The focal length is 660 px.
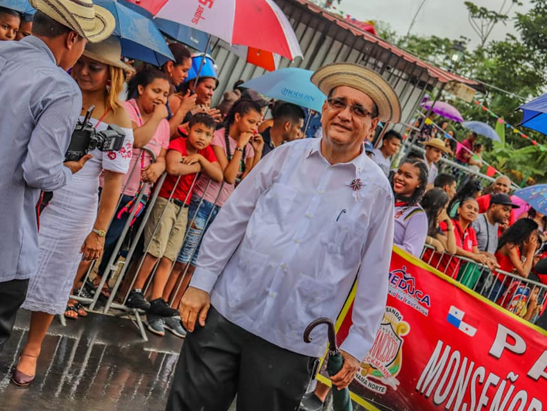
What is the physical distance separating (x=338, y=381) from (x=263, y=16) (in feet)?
14.3

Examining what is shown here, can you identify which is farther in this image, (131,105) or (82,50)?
(131,105)

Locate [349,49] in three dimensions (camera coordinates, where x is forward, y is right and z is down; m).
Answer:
(12.03, 1.38, -2.83)

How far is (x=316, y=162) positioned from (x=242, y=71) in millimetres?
8375

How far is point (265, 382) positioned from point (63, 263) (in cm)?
180

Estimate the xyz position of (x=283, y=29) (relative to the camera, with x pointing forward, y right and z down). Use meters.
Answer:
(6.61, 0.10, -1.75)

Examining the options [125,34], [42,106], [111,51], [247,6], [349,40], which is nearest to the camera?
[42,106]

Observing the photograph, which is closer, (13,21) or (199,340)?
(199,340)

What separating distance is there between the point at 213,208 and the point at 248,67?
217 inches

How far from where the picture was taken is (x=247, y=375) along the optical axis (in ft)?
10.7

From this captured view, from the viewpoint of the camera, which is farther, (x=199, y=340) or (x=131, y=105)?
(x=131, y=105)

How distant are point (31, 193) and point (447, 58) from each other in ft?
127

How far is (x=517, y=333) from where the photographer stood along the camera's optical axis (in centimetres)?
500

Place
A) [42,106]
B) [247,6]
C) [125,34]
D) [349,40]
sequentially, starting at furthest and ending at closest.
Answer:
[349,40]
[247,6]
[125,34]
[42,106]

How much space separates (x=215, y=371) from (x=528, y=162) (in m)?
20.6

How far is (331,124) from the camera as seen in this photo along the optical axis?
131 inches

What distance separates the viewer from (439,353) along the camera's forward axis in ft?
17.3

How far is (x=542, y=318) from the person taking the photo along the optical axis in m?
6.72

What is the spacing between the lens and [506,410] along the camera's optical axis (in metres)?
4.91

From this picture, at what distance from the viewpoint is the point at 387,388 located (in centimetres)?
550

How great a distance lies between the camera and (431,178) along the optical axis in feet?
39.0

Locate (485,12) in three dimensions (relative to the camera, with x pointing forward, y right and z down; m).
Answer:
(36.35, 11.60, -10.56)

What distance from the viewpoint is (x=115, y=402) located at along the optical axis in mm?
4457
